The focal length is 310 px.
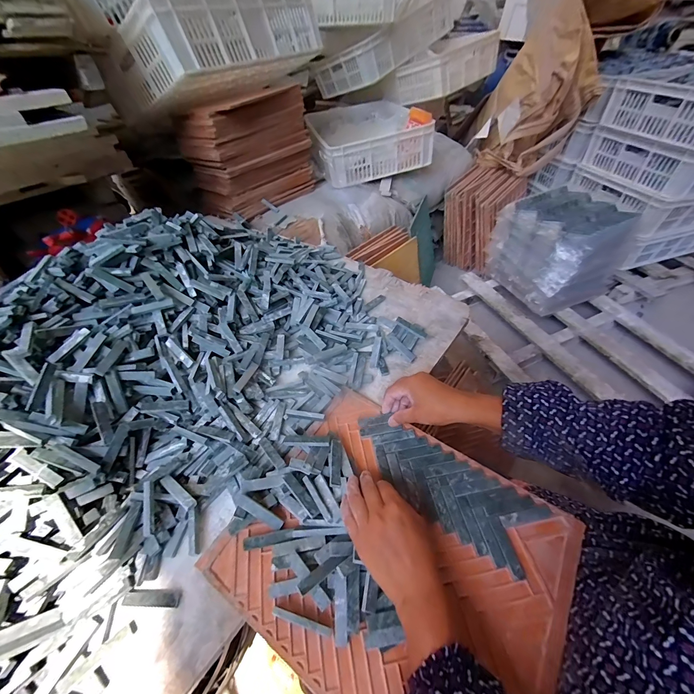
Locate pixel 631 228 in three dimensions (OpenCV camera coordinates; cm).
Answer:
(90.0, -37.6, 99.1)

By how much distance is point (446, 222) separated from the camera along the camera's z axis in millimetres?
1392

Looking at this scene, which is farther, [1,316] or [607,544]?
[1,316]

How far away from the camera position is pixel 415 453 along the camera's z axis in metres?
0.442

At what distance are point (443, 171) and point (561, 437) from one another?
1371mm

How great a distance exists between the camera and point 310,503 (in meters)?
0.388

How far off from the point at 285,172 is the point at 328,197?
0.165 m

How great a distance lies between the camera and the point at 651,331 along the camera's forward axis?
1070 millimetres

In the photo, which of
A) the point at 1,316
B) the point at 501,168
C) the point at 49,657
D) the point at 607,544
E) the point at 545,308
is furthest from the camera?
the point at 501,168

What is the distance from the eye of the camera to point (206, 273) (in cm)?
56.7

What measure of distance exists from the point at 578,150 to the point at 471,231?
24.54 inches

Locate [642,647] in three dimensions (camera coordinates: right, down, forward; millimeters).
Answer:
(204, 208, 216)

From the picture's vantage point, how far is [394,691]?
30.0 centimetres

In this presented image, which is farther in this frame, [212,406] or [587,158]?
[587,158]

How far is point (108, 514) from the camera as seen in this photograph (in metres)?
0.386

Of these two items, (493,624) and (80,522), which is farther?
(80,522)

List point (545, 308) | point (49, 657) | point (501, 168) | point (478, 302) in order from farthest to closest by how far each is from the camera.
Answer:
point (501, 168)
point (478, 302)
point (545, 308)
point (49, 657)

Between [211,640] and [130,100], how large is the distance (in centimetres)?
118.2

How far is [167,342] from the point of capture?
0.509 metres

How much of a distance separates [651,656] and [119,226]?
30.82 inches

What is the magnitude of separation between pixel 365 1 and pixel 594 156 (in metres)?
1.098

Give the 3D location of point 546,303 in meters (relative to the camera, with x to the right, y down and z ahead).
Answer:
(0.697, -0.152, 1.093)

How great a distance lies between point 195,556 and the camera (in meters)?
0.374
